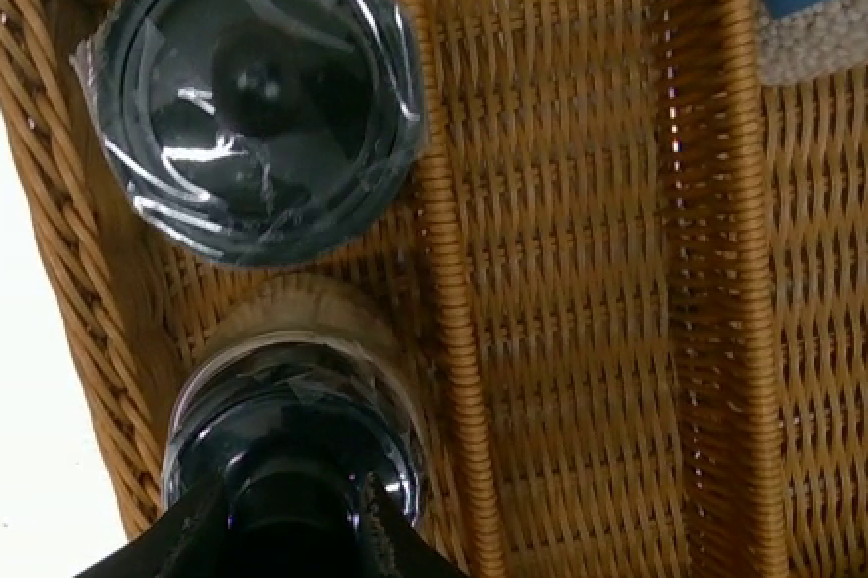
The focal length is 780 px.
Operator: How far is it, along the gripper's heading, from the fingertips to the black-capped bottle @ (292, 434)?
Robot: 10 mm forward.
